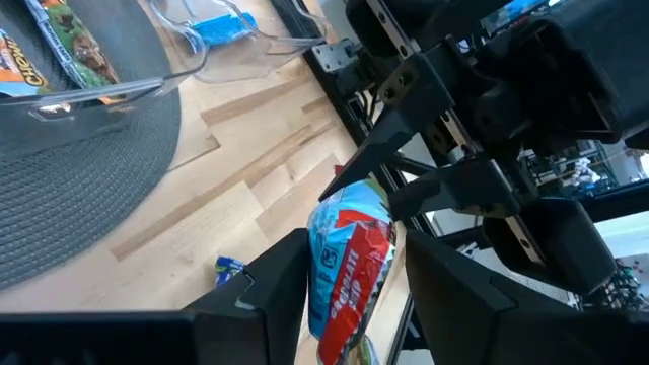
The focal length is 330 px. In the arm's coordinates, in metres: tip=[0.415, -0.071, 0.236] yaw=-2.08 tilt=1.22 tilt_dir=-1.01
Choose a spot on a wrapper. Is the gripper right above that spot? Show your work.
Wrapper: at (350, 222)
Going straight down, the gripper lands at: (80, 331)
Gap right in the picture ≈ -0.019 m (measured parallel to the ground, though from here the point appears right of the landing spot)
Gap up in the picture ≈ -0.004 m
Picture right, in the arm's axes = (cos(yaw), sin(yaw)) = (cos(-2.08), sin(-2.08)) = (-0.487, -0.873)
Picture up, in the arm's axes = (-sin(yaw), cos(yaw)) = (0.873, -0.487)
Move = gap right * picture right + gap up * picture up = -0.019 * (-0.487, -0.873) + (-0.004) * (0.873, -0.487) = (0.006, 0.019) m
Target = tip + move = (0.415, -0.071) + (0.006, 0.019) = (0.421, -0.052) m
Distance to move = sqrt(0.006^2 + 0.019^2) = 0.01992 m
Lined up (within 0.02 m)? 0.01992 < 0.02, so yes
